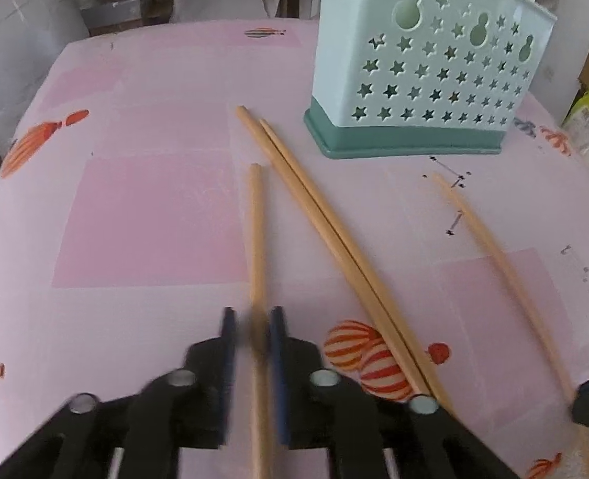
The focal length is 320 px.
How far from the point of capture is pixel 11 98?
55.2 cm

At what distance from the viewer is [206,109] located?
0.719 ft

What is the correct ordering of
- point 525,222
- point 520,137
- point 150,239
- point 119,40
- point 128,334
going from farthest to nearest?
point 119,40 → point 520,137 → point 525,222 → point 150,239 → point 128,334

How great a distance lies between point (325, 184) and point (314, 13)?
1.503 meters

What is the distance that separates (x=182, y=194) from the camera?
166 millimetres

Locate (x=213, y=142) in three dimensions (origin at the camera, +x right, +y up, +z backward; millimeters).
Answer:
(-51, 63, -196)

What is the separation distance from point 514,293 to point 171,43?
0.401m

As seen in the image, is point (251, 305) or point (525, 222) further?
point (525, 222)

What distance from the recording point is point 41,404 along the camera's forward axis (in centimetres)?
8.9

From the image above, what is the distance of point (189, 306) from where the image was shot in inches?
5.09

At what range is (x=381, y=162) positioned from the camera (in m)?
0.205

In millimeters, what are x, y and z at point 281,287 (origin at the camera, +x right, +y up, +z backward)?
(-5, -21, -142)

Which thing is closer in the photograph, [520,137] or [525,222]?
[525,222]

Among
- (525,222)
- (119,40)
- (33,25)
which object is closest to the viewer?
(525,222)

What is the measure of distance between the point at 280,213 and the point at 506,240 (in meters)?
0.151

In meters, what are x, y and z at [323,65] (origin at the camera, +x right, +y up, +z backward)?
(0.021, 0.108, -0.180)

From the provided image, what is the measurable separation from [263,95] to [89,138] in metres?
0.139

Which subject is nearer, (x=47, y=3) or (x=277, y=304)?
(x=277, y=304)

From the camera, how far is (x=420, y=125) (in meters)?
0.200

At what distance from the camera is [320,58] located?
0.180 meters

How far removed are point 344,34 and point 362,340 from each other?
15.1 centimetres

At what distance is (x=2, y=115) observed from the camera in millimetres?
562

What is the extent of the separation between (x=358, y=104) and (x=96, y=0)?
1.471 m
